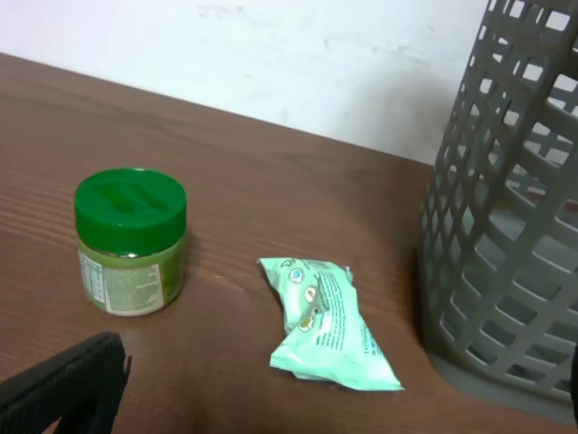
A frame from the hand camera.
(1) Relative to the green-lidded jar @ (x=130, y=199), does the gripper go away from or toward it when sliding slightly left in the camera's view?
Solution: Toward.
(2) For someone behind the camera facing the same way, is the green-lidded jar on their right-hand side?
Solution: No.
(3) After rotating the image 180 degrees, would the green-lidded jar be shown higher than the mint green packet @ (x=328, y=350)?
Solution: No.
